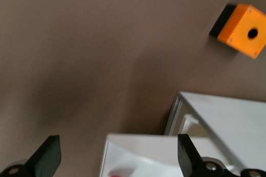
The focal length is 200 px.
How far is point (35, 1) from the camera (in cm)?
34.0
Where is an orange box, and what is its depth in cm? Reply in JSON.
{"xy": [247, 29], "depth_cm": 35.7}
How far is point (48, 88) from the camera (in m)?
0.403
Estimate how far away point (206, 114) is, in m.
0.364
